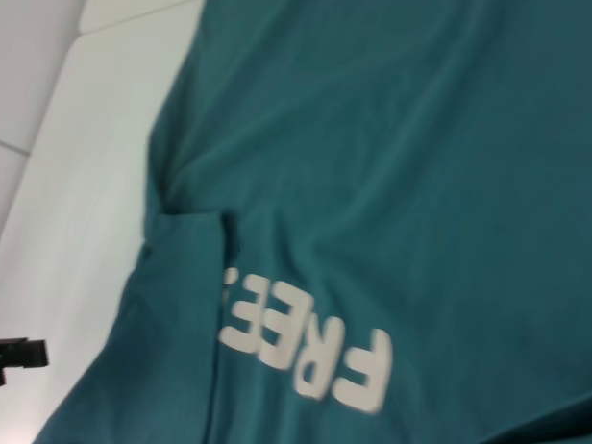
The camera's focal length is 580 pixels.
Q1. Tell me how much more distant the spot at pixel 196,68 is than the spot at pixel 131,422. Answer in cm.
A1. 11.3

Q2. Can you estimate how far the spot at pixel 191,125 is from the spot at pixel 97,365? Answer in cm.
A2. 22.7

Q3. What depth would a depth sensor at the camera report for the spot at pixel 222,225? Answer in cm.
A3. 46.6

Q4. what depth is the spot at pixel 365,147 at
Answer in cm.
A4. 38.9

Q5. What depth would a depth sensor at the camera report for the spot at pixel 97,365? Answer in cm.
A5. 48.9

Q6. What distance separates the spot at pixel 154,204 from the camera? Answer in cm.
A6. 52.3

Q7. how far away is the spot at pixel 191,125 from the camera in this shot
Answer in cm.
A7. 54.4

